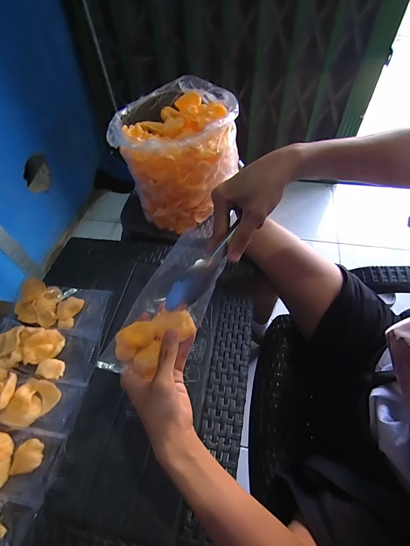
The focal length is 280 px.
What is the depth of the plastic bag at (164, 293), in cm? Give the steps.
Edge pixels: (211, 217), (113, 372)
True size ≈ 23.2 cm
Size in pixels = √((211 − 113)² + (372 − 217)²) = 183 px
Depth = focal length × true size ÷ size in pixels = 280 × 23.2 ÷ 183 = 35.5 cm
